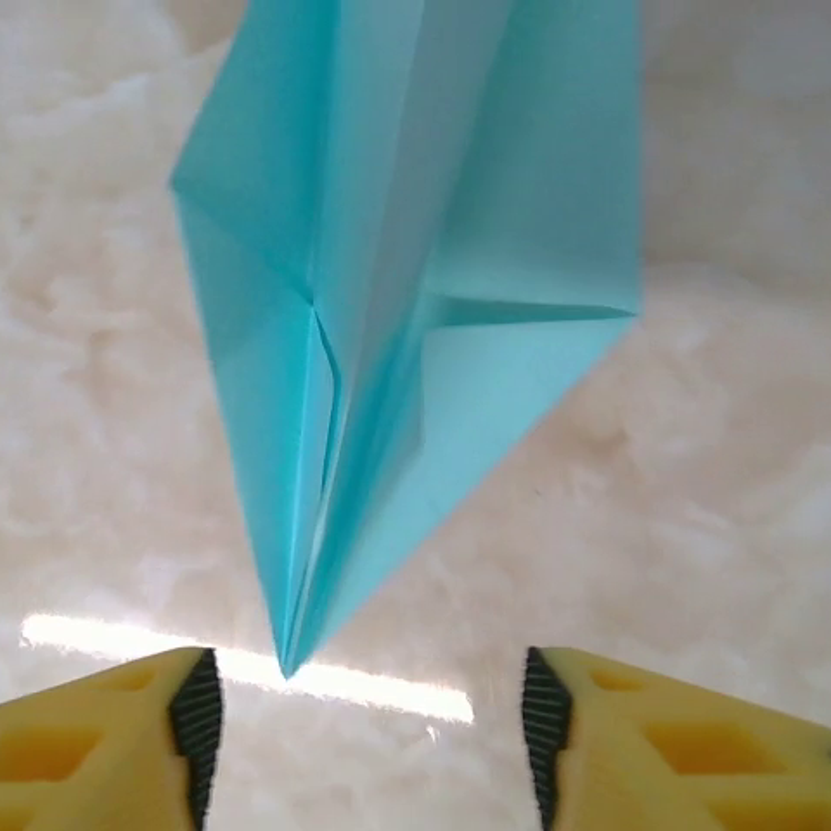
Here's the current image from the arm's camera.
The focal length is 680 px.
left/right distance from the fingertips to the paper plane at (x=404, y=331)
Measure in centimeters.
right by 0.9 cm
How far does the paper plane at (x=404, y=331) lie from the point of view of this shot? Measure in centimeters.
roughly 17.1 cm
